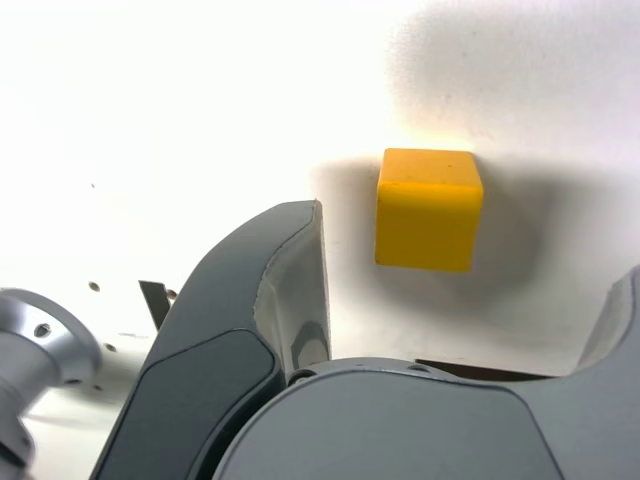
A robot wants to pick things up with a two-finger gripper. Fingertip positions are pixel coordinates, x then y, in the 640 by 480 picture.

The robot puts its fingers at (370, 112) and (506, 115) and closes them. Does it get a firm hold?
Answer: No

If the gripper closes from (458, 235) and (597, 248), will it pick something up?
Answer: No

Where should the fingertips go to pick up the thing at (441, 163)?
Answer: [[358, 192], [493, 202]]

